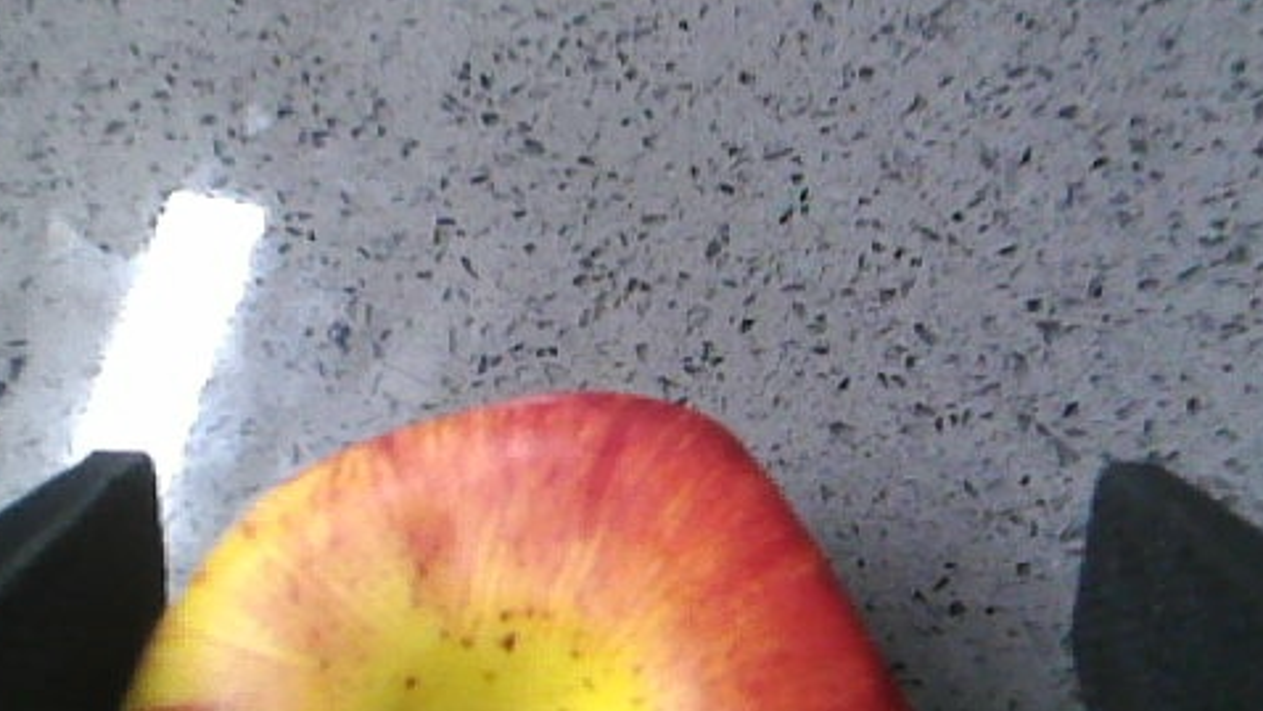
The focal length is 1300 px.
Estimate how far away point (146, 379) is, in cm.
18.1
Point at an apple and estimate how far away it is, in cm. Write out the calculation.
Location: (527, 651)
Endpoints: (151, 646), (873, 646)
Size in the image = 873 − 151 = 722 px
Real size ≈ 5.8 cm
Depth = focal length × real size ÷ size in the image = 1300 × 5.8 ÷ 722 = 10.4 cm
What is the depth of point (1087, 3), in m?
0.194
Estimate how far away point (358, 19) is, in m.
0.201
